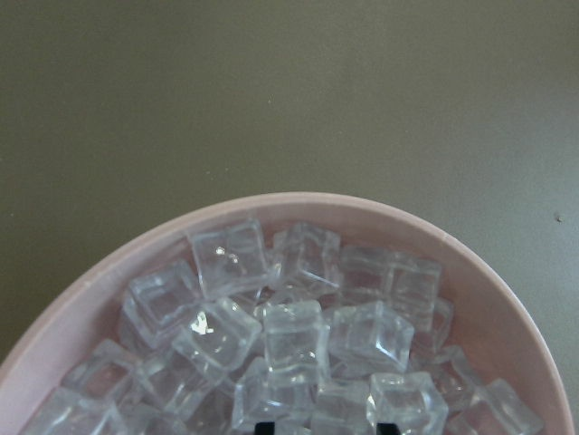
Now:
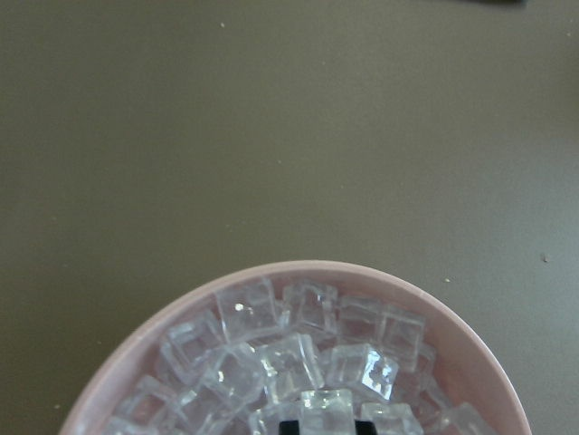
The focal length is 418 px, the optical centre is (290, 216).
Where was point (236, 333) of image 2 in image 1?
[215, 283]
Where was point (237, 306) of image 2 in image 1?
[217, 250]
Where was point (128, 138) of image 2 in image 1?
[93, 67]
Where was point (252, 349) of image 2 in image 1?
[236, 306]
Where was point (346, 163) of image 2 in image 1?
[345, 106]
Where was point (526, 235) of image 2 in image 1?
[539, 191]
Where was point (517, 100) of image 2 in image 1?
[533, 44]
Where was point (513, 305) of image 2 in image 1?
[524, 268]
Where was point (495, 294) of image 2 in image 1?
[505, 254]
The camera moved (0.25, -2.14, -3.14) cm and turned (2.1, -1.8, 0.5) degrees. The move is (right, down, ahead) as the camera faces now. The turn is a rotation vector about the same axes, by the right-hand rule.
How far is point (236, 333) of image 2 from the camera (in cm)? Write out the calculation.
Match in image 1: (215, 283)
Lens distortion: small
Corrected for the turn = (215, 283) rotated by (-2.1, 1.8, -0.5) degrees = (229, 299)
Disparity in y = 299 - 333 = -34 px
Pixels from centre = 299 - 216 = 83 px
Depth = (focal length * move down - pixels from centre * move ahead) / disparity = (418 * (-2.14) - 83 * (-3.14)) / (-34) = (-894.52 - (-260.62)) / (-34) = -633.9 / (-34) = 18.6 cm
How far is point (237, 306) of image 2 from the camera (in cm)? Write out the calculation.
Match in image 1: (217, 250)
Lens distortion: small
Corrected for the turn = (217, 250) rotated by (-2.1, 1.8, -0.5) degrees = (231, 266)
Disparity in y = 266 - 306 = -40 px
Pixels from centre = 266 - 216 = 50 px
Depth = (focal length * move down - pixels from centre * move ahead) / disparity = (418 * (-2.14) - 50 * (-3.14)) / (-40) = (-894.52 - (-157)) / (-40) = -737.52 / (-40) = 18.4 cm
